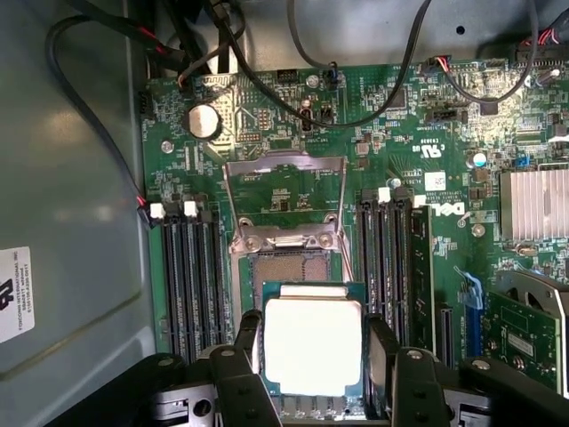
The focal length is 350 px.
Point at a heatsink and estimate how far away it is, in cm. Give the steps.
Location: (534, 197)
Opposite edges: (534, 171), (534, 239)
Size in pixels = 239 - 171 = 68 px
True size ≈ 4.1 cm
Distance from the camera = focal length × true size / size in pixels = 350 × 4.1 / 68 = 21.1 cm
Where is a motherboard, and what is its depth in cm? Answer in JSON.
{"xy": [412, 206], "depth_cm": 21.2}
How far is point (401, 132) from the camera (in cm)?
22.0
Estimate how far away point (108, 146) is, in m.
0.19
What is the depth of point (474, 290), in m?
0.21
